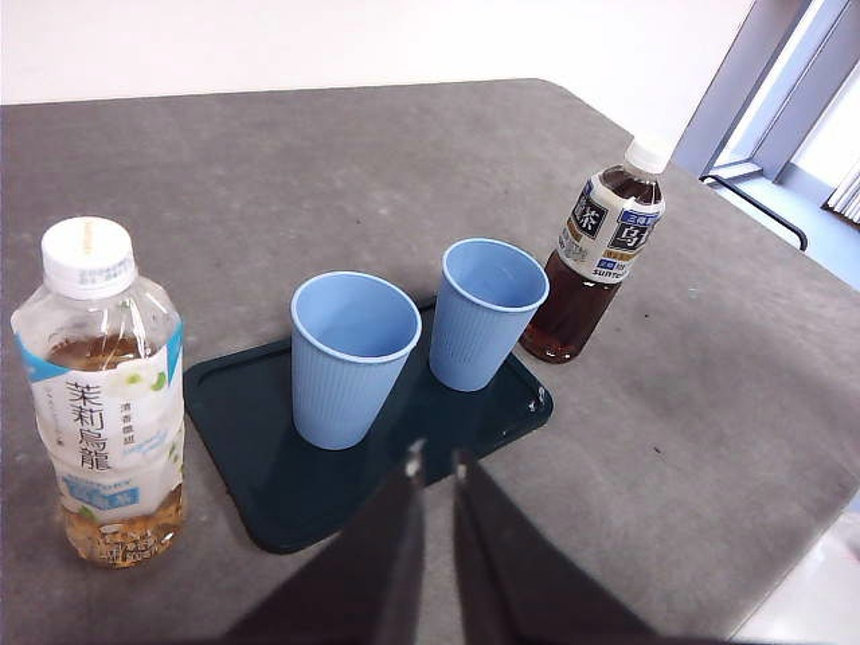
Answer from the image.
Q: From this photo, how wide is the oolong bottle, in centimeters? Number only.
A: 6.1
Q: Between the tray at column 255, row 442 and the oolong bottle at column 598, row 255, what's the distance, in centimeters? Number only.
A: 28.6
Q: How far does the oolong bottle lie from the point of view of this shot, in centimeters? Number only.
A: 46.6
